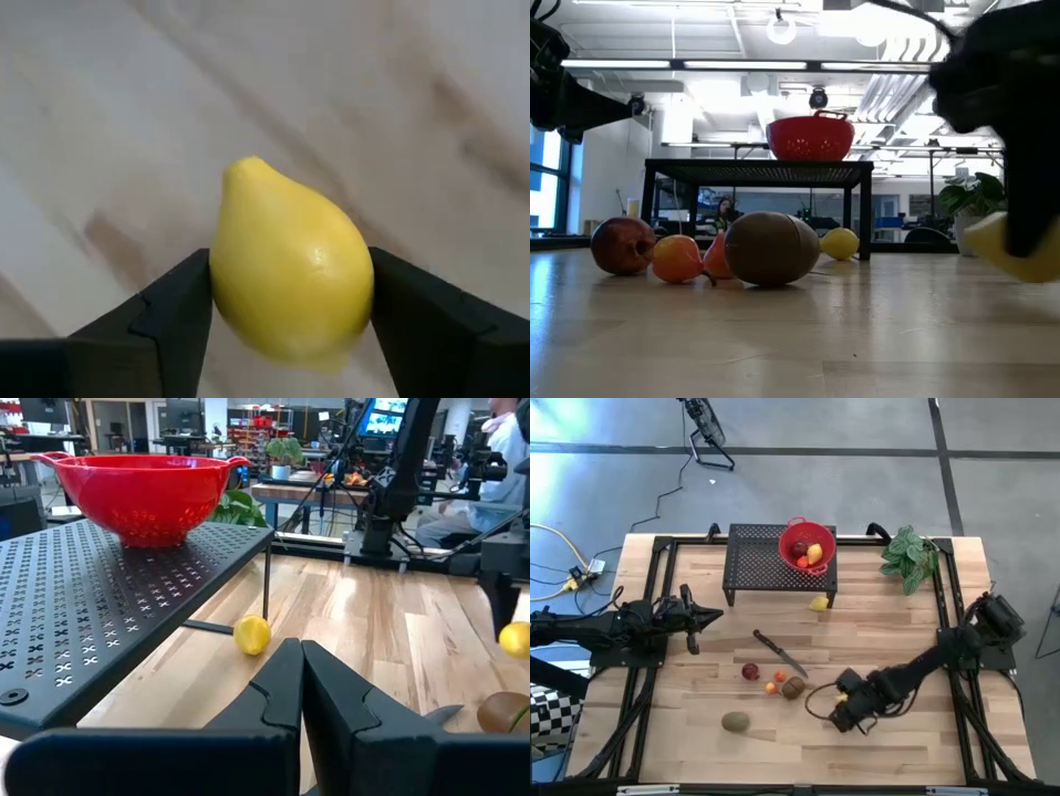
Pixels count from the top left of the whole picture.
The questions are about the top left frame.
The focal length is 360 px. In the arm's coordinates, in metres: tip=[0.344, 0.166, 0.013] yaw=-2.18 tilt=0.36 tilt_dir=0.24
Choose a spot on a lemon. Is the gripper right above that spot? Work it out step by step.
Lemon: pixel (288, 277)
Where the gripper would land: (294, 260)
Offset right in the image ≈ 0.004 m
Offset up in the image ≈ 0.004 m
Image right, in the arm's axes = (cos(yaw), sin(yaw)) = (cos(-2.18), sin(-2.18)) = (-0.572, -0.820)
Image up, in the arm's axes = (-sin(yaw), cos(yaw)) = (0.820, -0.572)
Move = offset right · image right + offset up · image up = 0.004 · (-0.572, -0.820) + 0.004 · (0.820, -0.572) = (0.001, -0.006) m
Target = tip + move = (0.344, 0.166) + (0.001, -0.006) = (0.345, 0.160) m
Length of the move = √(0.001² + (-0.006)²) = 0.006 m
Lined up (within 0.02 m)? 0.006 < 0.02, so yes
